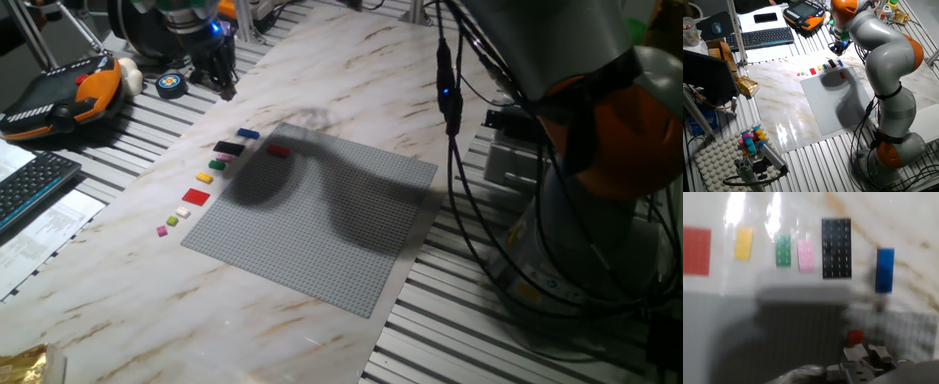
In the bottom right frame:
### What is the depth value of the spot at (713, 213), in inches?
13.6in

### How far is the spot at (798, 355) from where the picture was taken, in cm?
37.1cm

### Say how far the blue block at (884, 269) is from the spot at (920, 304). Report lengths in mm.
59mm

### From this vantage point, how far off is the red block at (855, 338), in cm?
37.1cm

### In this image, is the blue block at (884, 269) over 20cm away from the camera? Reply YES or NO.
YES

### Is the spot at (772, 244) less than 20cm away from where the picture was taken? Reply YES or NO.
NO

